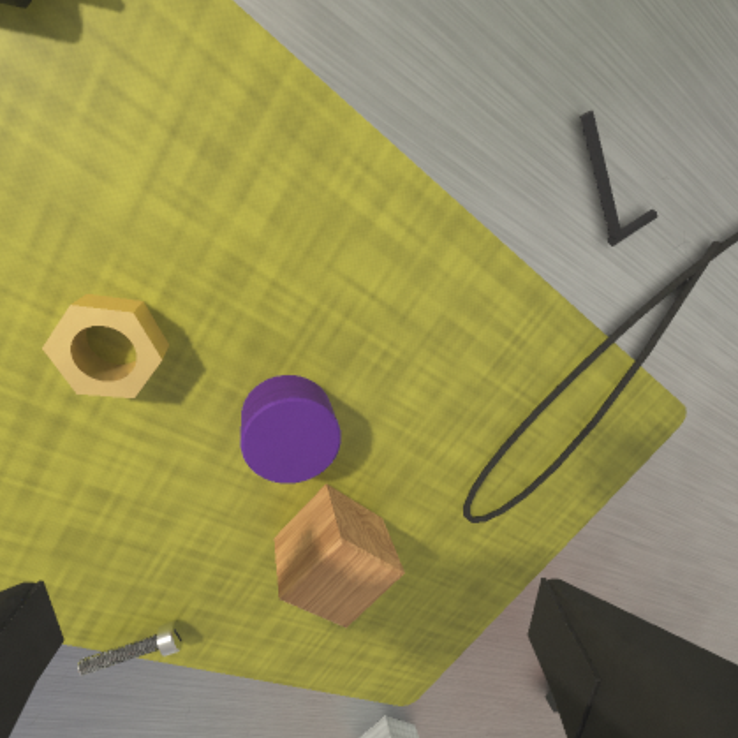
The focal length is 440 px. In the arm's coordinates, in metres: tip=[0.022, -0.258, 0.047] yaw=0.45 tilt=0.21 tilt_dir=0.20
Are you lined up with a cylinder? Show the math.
Cylinder: at (289, 430)
Going straight down, the gripper lands at: (275, 426)
Gap right in the image ≈ 0.005 m
Gap up in the image ≈ -0.003 m
Image right, in the arm's axes = (cos(yaw), sin(yaw)) = (cos(0.45), sin(0.45)) = (0.900, 0.435)
Image up, in the arm's axes = (-sin(yaw), cos(yaw)) = (-0.435, 0.900)
Move = gap right × image right + gap up × image up = 0.005 × (0.900, 0.435) + (-0.003) × (-0.435, 0.900) = (0.006, -0.001) m
Goal = tip + move = (0.022, -0.258) + (0.006, -0.001) = (0.028, -0.259) m
Length of the move = √(0.006² + (-0.001)²) = 0.006 m
Lined up (within 0.02 m)? 0.006 < 0.02, so yes
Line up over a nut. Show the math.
Nut: at (88, 363)
Going straight down, the gripper lands at: (275, 426)
Gap right in the image ≈ -0.064 m
Gap up in the image ≈ 0.024 m
Image right, in the arm's axes = (cos(yaw), sin(yaw)) = (cos(0.45), sin(0.45)) = (0.900, 0.435)
Image up, in the arm's axes = (-sin(yaw), cos(yaw)) = (-0.435, 0.900)
Move = gap right × image right + gap up × image up = -0.064 × (0.900, 0.435) + 0.024 × (-0.435, 0.900) = (-0.068, -0.006) m
Goal = tip + move = (0.022, -0.258) + (-0.068, -0.006) = (-0.046, -0.264) m
Length of the move = √((-0.068)² + (-0.006)²) = 0.068 m
Lined up before the move (within 0.02 m)? 0.068 ≥ 0.02, so no
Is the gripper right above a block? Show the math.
Block: at (335, 559)
Going straight down, the gripper lands at: (275, 426)
Gap right in the image ≈ 0.021 m
Gap up in the image ≈ -0.058 m
Image right, in the arm's axes = (cos(yaw), sin(yaw)) = (cos(0.45), sin(0.45)) = (0.900, 0.435)
Image up, in the arm's axes = (-sin(yaw), cos(yaw)) = (-0.435, 0.900)
Move = gap right × image right + gap up × image up = 0.021 × (0.900, 0.435) + (-0.058) × (-0.435, 0.900) = (0.044, -0.043) m
Goal = tip + move = (0.022, -0.258) + (0.044, -0.043) = (0.066, -0.301) m
Length of the move = √(0.044² + (-0.043)²) = 0.062 m
Lined up (within 0.02 m)? 0.062 ≥ 0.02, so no
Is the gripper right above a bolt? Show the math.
Bolt: at (138, 647)
Going straight down, the gripper lands at: (275, 426)
Gap right in the image ≈ -0.076 m
Gap up in the image ≈ -0.131 m
Image right, in the arm's axes = (cos(yaw), sin(yaw)) = (cos(0.45), sin(0.45)) = (0.900, 0.435)
Image up, in the arm's axes = (-sin(yaw), cos(yaw)) = (-0.435, 0.900)
Move = gap right × image right + gap up × image up = -0.076 × (0.900, 0.435) + (-0.131) × (-0.435, 0.900) = (-0.011, -0.151) m
Goal = tip + move = (0.022, -0.258) + (-0.011, -0.151) = (0.011, -0.409) m
Length of the move = √((-0.011)² + (-0.151)²) = 0.151 m
Lined up (within 0.02 m)? 0.151 ≥ 0.02, so no
